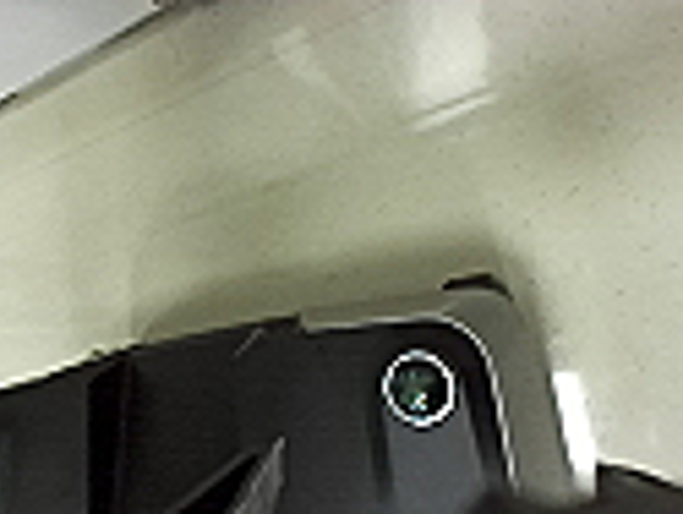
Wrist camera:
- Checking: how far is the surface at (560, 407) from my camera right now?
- I'd say 22.4 in.
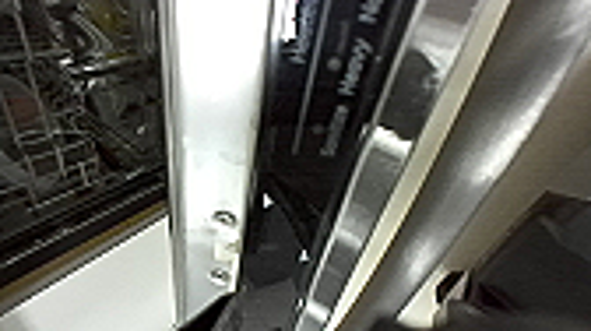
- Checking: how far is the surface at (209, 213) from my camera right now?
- I'd say 5.4 in.
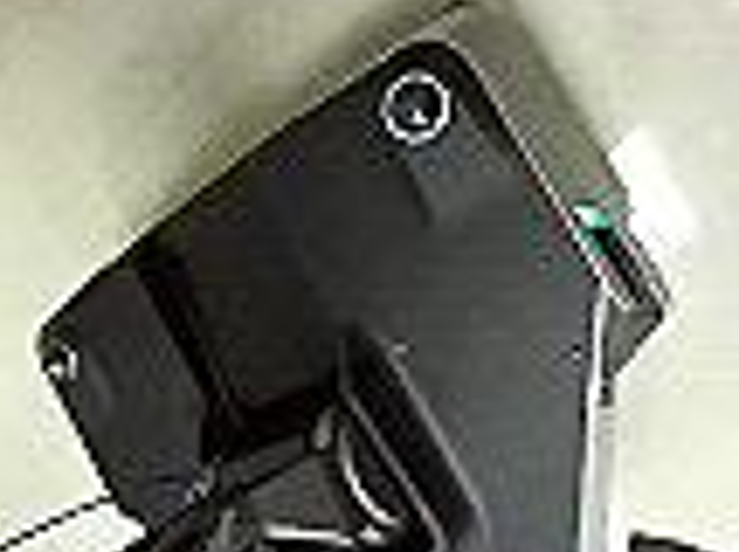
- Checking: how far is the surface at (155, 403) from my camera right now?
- I'd say 27.7 in.
